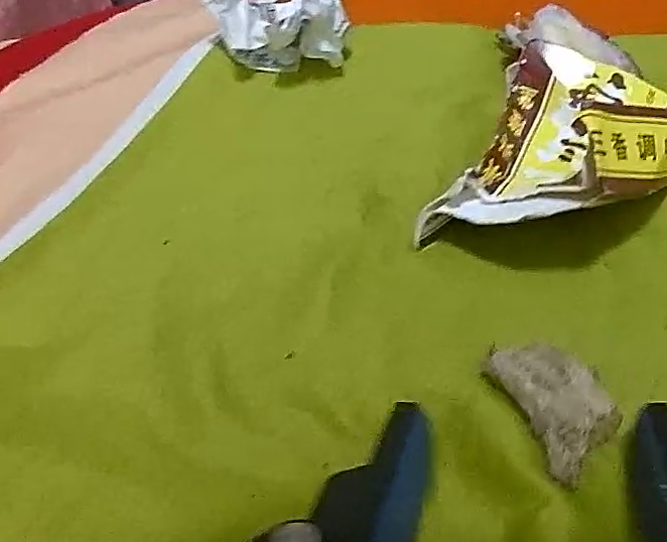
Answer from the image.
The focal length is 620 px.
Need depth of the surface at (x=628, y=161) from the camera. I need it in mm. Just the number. 133
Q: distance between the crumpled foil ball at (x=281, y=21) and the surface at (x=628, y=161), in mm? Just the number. 122
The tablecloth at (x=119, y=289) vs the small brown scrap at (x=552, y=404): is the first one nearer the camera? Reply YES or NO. NO
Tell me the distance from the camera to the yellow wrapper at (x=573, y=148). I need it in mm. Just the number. 141
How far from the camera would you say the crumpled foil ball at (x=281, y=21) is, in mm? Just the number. 195
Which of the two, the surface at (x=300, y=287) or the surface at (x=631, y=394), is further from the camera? surface at (x=300, y=287)
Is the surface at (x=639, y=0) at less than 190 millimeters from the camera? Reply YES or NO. NO
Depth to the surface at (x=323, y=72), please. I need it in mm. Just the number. 206
